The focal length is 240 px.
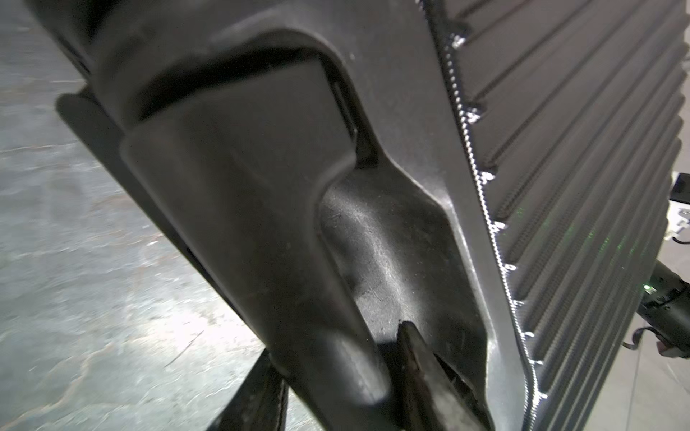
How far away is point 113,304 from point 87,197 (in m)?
0.083

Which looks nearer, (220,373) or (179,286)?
(179,286)

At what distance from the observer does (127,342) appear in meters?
0.205

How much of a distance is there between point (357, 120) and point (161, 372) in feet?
0.927

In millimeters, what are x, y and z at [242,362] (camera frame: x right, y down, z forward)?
(-108, 153, 257)

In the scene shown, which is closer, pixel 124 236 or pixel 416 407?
pixel 416 407

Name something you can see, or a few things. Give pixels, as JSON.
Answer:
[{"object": "moulded handle", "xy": [242, 186]}]

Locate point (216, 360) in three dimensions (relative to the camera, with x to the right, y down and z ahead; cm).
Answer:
(-12.8, 14.3, 24.3)

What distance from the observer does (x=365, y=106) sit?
60mm

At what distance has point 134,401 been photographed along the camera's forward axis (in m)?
0.211

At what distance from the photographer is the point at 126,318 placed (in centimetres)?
20.3

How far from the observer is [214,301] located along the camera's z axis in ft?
0.779

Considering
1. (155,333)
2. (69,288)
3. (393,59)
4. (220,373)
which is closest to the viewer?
(393,59)

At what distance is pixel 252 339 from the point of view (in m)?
0.259

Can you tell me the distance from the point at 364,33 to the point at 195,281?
24.7 cm

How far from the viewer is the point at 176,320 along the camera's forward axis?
0.730ft

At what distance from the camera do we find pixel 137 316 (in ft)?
0.679

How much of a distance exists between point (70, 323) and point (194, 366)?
0.101 metres
